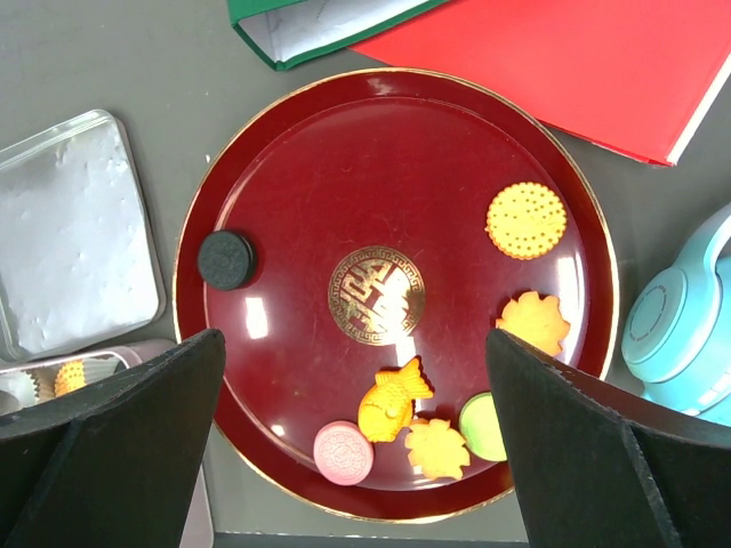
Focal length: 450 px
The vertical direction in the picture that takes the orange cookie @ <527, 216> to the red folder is up.
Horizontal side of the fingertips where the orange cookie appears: right
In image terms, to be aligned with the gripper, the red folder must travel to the left.
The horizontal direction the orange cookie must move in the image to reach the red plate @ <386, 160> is left.
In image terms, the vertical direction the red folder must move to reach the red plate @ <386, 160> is down.
